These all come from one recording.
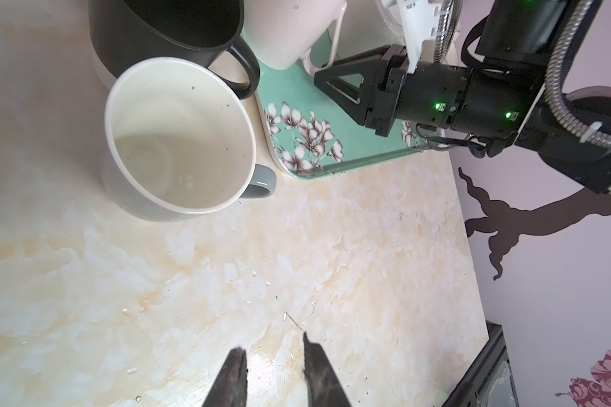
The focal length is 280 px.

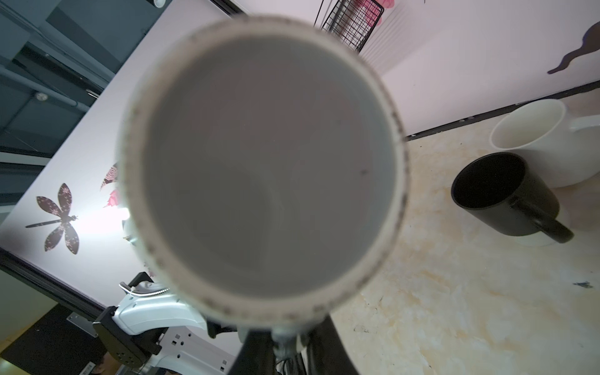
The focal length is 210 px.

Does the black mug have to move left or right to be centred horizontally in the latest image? Left.
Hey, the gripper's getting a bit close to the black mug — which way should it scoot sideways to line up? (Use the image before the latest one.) Left.
